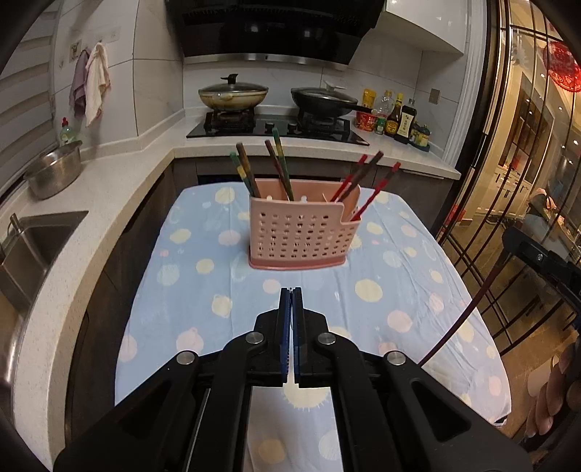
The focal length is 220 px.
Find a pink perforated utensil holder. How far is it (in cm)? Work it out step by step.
Pixel: (309, 231)
Edges: (250, 224), (358, 225)
Span in pixels = √((358 - 250)² + (225 - 224)²) = 108 px
Actual span ≈ 17.7 cm
Depth = focal length · actual span / span in pixels = 220 · 17.7 / 108 = 36.1 cm
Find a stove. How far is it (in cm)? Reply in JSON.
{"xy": [218, 123], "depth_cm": 85.1}
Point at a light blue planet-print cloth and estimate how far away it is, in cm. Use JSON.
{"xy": [398, 294], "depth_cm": 37.9}
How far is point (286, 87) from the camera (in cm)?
106.3
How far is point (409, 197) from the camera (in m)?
0.962
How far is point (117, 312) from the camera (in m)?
0.358
